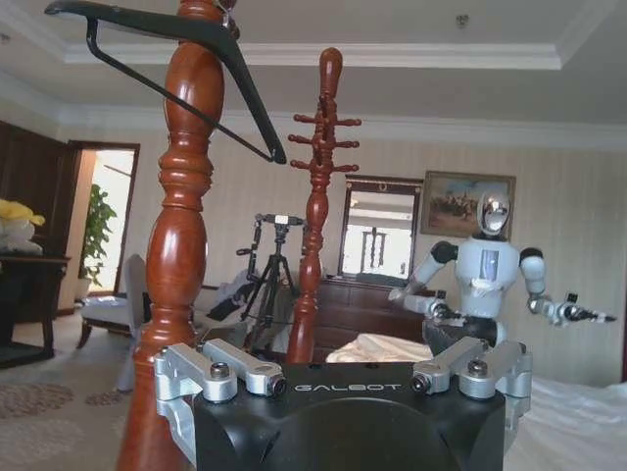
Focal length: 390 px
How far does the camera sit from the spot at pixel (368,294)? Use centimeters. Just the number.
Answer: 327.5
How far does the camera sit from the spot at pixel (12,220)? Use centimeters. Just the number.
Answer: 276.7
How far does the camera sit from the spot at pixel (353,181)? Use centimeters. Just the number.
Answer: 375.4
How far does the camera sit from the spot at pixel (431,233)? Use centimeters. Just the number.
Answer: 362.0
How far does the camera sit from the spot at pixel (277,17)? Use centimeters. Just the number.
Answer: 263.6
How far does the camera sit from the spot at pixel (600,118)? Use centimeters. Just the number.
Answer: 330.1
